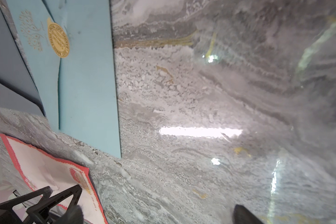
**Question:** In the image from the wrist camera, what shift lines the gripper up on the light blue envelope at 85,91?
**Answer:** 2.8 inches to the left and 1.9 inches up, roughly.

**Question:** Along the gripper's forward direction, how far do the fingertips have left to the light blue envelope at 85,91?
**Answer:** About 3.4 inches, forward only.

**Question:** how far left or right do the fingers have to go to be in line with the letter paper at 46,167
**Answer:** Something like 8.3 inches to the left.

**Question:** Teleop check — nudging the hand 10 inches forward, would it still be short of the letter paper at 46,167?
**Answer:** No

